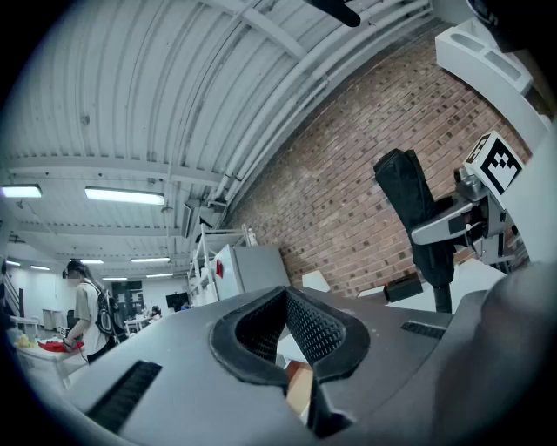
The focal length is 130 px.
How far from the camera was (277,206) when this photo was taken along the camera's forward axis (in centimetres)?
148.3

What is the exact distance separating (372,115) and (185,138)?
1.960 metres

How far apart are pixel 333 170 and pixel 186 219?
251.3 centimetres

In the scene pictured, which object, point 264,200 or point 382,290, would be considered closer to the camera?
point 382,290

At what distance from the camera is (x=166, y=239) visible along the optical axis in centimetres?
283.3

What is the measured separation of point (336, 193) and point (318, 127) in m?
0.710

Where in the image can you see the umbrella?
[417,210]

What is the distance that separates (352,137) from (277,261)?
1.299m

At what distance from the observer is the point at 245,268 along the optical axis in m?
1.008

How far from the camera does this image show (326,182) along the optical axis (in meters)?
1.059

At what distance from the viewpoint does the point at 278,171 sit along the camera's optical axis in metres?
1.481

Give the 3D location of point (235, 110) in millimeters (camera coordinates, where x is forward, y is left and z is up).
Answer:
(1196, 544, 1287)

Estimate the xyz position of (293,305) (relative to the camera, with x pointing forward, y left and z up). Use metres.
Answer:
(0.089, -0.008, -0.062)

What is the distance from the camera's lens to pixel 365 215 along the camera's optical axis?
84.4 centimetres

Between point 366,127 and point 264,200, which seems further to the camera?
point 264,200

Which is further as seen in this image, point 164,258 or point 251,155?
point 164,258

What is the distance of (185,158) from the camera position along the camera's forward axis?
1.466 metres

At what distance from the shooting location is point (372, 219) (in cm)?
81.0
